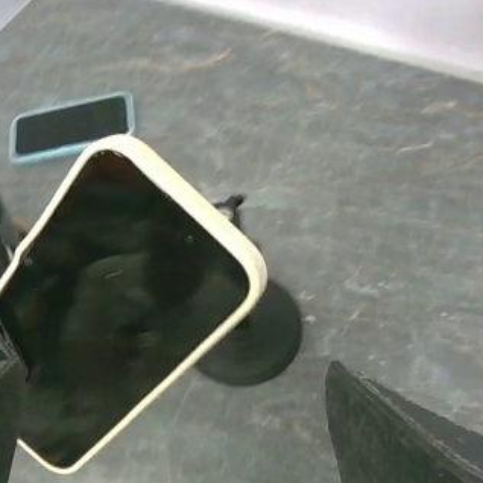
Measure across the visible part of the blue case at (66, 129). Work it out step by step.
Actual size ≈ 15.8 cm
Endpoints: (9, 143), (134, 113)
Size in pixels = sqrt((134 - 9)^2 + (143 - 113)^2) = 129 px
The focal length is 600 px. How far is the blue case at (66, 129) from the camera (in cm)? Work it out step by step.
Distance = focal length * actual size / size in pixels = 600 * 15.8 / 129 = 73.5 cm
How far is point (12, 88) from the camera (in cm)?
78.9
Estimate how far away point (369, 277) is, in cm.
56.0
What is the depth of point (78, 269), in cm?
21.4
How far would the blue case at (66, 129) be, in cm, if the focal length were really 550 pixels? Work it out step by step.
Distance = focal length * actual size / size in pixels = 550 * 15.8 / 129 = 67.4 cm
